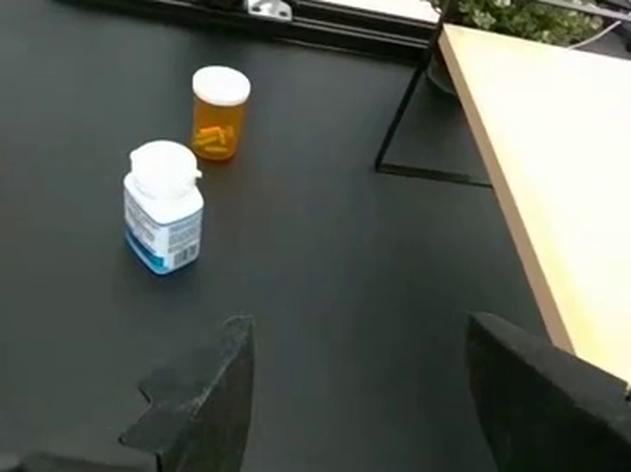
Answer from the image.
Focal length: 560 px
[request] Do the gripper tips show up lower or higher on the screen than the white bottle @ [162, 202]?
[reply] Lower
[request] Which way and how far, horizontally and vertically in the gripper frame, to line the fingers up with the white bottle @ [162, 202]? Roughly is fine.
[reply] 10 cm left / 4 cm down
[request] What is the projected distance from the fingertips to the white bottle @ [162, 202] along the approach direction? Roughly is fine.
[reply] 24 cm
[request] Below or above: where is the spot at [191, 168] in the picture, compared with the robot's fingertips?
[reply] Above
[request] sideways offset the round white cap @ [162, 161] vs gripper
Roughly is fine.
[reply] 10 cm left
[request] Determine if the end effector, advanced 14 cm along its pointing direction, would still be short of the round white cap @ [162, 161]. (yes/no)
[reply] Yes
